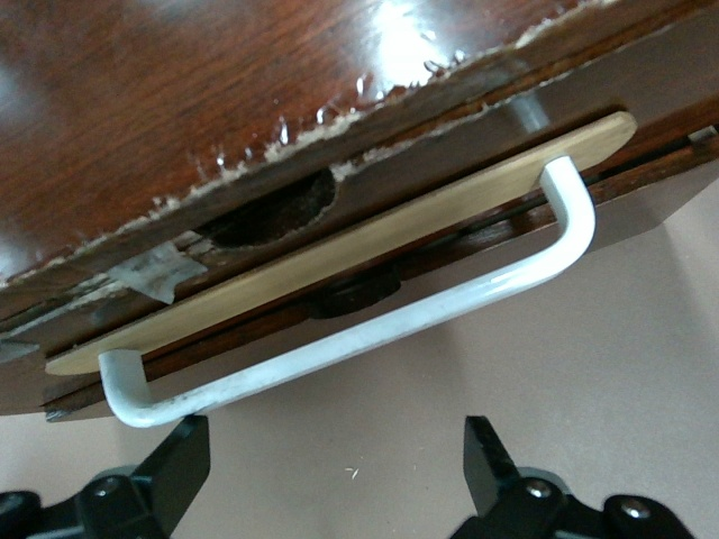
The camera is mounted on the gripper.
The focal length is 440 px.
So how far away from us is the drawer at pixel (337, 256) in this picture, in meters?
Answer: Roughly 0.131 m from the viewpoint.
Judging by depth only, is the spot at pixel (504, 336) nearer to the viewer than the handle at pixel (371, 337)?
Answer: No.
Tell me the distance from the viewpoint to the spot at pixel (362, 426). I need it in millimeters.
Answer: It's about 283 mm away.
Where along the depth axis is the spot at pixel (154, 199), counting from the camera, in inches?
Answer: That's 3.6 in.
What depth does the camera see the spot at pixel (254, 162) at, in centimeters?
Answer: Depth: 8.8 cm.
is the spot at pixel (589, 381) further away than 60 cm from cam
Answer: No.
